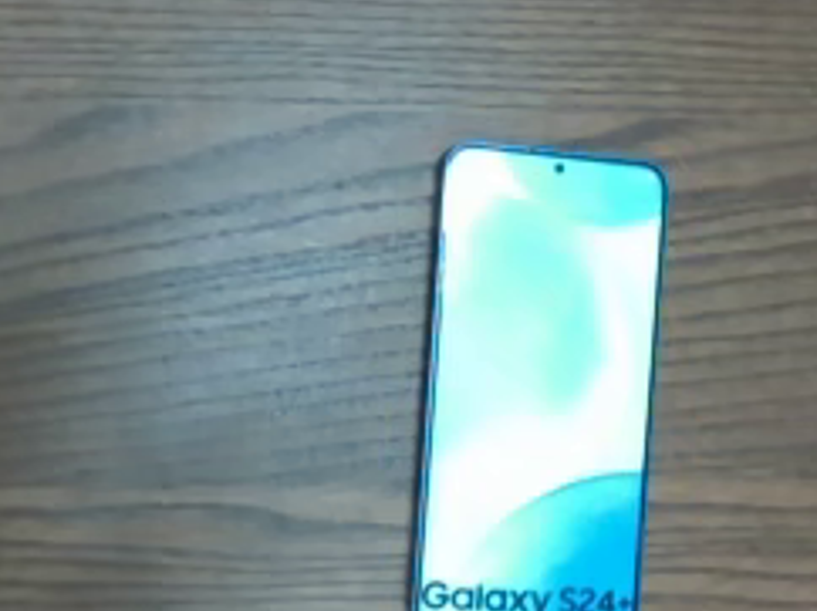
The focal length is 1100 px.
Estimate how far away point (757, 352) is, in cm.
37.2
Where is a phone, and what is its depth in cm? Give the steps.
Position in the image: (551, 217)
Endpoints: (428, 388), (650, 404)
Span in pixels = sqrt((650 - 428)^2 + (404 - 388)^2) = 223 px
Real span: about 7.4 cm
Distance from the camera = focal length * real span / span in pixels = 1100 * 7.4 / 223 = 36.5 cm
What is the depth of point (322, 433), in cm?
35.1
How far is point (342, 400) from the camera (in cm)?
35.1
